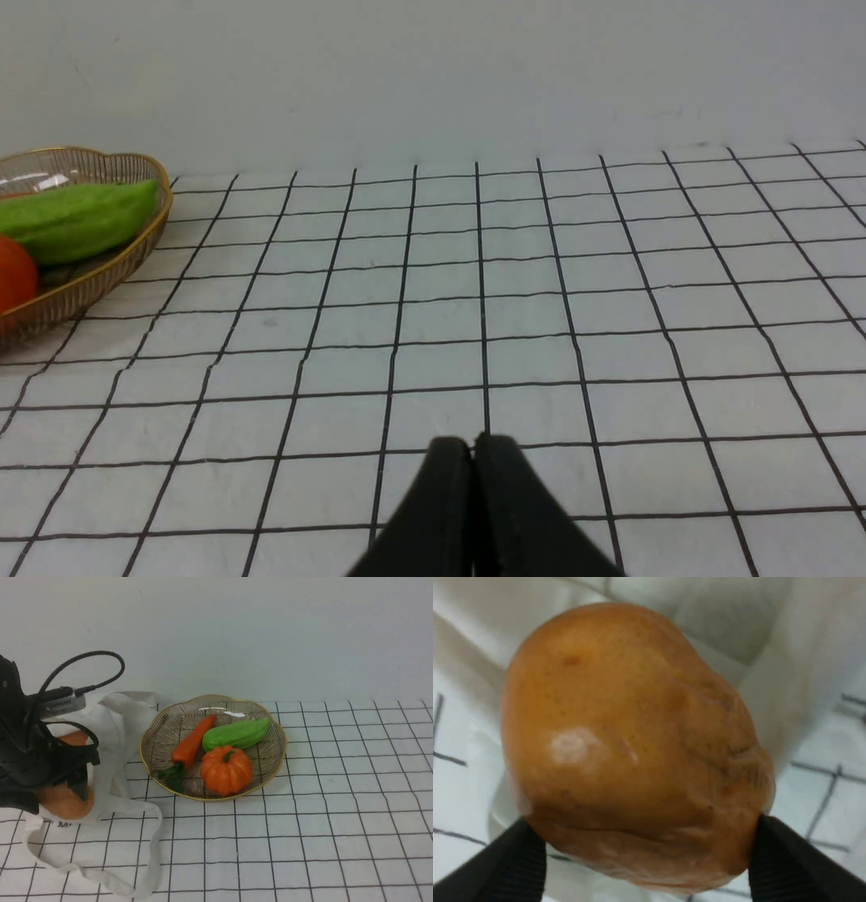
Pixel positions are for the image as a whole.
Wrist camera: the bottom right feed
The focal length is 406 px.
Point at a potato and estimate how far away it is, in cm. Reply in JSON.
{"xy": [629, 749], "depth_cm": 8.4}
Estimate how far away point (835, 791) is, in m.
0.205
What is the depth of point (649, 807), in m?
0.088
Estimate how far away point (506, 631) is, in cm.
17.9
